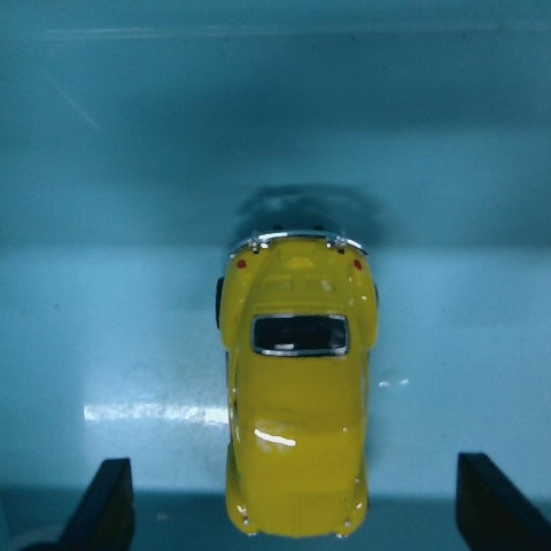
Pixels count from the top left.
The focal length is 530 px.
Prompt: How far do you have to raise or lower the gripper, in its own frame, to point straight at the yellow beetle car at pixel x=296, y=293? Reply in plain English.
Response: Measured in the wrist cam image, the yellow beetle car at pixel x=296, y=293's vertical distance from the end effector's aim line is 5.4 centimetres up.

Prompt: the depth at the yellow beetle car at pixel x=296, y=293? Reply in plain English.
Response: Looking through the camera, the yellow beetle car at pixel x=296, y=293 is about 14.5 centimetres away.

